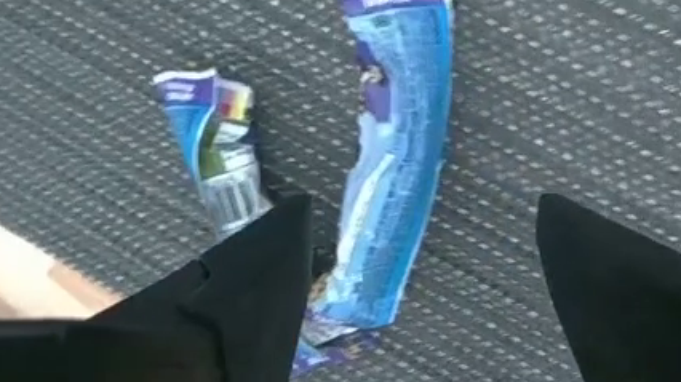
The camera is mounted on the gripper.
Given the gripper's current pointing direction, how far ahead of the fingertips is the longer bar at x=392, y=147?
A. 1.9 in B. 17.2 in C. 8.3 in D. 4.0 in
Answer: A
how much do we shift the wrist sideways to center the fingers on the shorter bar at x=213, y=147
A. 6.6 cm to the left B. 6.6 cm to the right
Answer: A
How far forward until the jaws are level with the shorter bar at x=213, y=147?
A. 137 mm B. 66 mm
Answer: B
